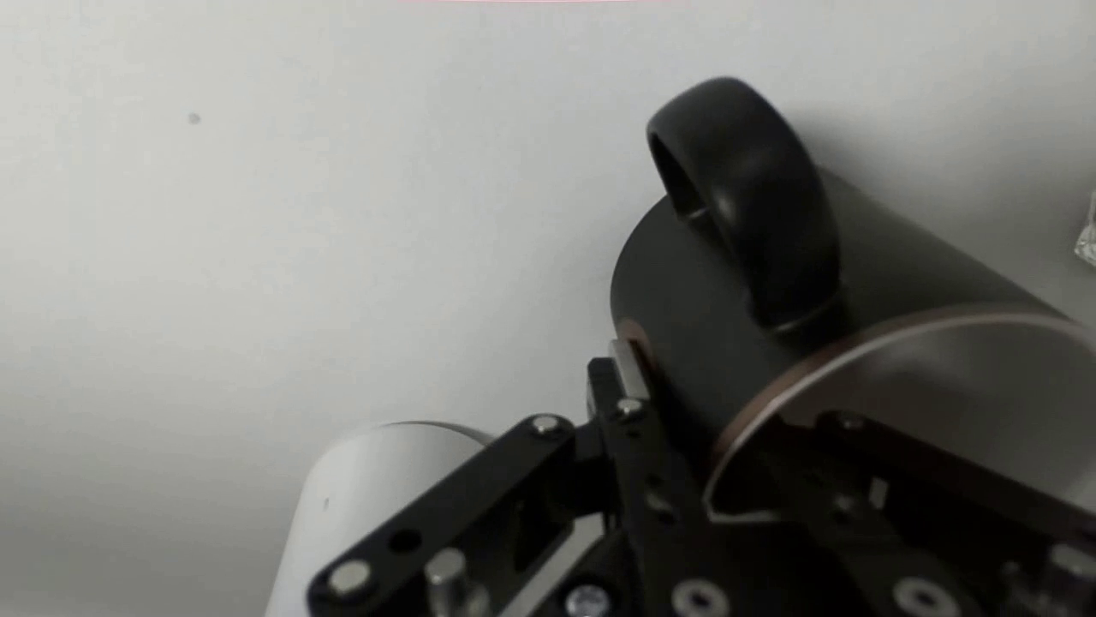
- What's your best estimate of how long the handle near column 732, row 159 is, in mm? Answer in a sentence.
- The physical length of the handle near column 732, row 159 comes to roughly 47 millimetres.
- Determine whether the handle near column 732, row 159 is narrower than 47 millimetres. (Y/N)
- Y
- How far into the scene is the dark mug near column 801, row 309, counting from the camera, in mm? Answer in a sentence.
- Looking through the camera, the dark mug near column 801, row 309 is about 114 millimetres away.
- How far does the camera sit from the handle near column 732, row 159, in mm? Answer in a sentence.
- The handle near column 732, row 159 is at a depth of 105 millimetres.
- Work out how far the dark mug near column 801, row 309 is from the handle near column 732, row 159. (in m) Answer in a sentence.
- Going straight from the dark mug near column 801, row 309 to the handle near column 732, row 159 covers 0.03 metres.
